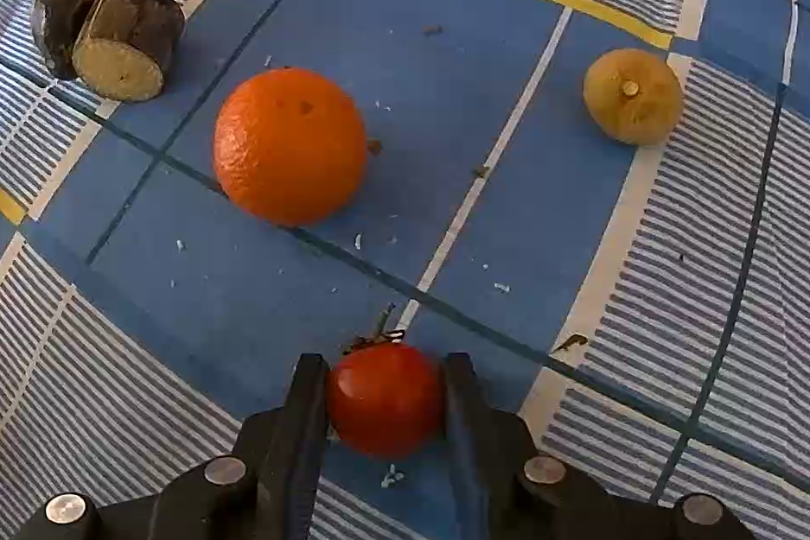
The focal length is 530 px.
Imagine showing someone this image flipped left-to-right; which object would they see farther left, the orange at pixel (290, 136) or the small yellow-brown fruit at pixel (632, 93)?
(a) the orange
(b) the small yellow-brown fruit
b
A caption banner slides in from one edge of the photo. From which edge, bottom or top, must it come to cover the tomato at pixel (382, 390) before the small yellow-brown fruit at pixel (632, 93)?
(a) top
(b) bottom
b
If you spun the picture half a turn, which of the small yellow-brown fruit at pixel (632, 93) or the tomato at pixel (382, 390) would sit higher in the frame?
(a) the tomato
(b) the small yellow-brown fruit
a
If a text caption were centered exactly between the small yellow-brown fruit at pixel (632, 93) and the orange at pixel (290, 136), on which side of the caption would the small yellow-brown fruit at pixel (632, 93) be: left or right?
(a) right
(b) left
a
